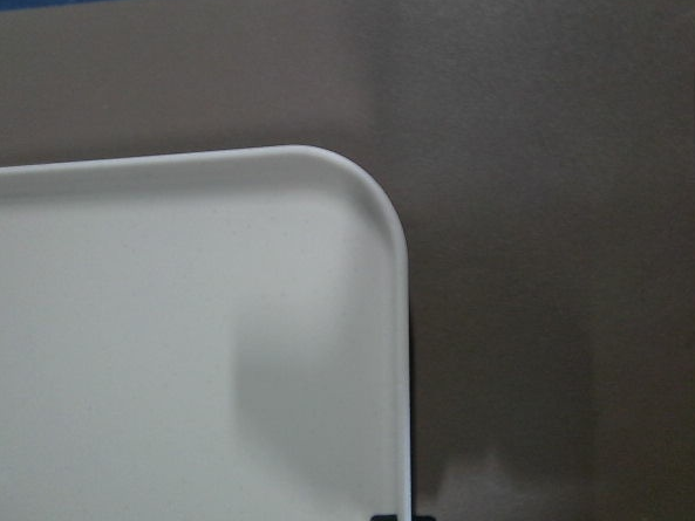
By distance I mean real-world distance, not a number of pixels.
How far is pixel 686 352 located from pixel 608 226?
43mm

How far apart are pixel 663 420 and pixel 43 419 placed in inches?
8.27

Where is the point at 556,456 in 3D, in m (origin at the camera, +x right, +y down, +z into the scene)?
(0.063, 0.059, 0.163)

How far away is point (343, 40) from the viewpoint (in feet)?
0.604

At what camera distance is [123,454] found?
194 mm

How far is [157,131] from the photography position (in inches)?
7.88

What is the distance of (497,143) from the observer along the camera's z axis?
0.171 m

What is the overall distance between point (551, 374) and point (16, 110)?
8.77 inches

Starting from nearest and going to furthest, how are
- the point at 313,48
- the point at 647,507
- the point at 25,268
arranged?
1. the point at 647,507
2. the point at 313,48
3. the point at 25,268

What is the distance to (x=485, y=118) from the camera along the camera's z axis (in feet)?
0.564

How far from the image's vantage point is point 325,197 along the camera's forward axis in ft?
0.601

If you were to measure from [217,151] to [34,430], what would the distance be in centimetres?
12.4

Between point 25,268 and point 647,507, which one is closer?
point 647,507

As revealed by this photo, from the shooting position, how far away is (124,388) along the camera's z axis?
0.196 metres

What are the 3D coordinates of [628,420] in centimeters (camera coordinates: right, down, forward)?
(8.3, 4.8, 15.9)

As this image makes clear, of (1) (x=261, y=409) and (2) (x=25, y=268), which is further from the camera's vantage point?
(2) (x=25, y=268)

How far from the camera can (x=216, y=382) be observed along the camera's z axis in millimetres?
187

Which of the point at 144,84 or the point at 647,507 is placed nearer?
the point at 647,507

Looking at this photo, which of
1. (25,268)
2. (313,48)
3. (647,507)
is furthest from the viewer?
(25,268)

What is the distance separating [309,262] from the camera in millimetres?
183

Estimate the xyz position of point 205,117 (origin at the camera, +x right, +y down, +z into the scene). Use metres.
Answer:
(-0.051, -0.051, 0.196)

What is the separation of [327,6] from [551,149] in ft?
0.295

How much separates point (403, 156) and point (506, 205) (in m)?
0.037
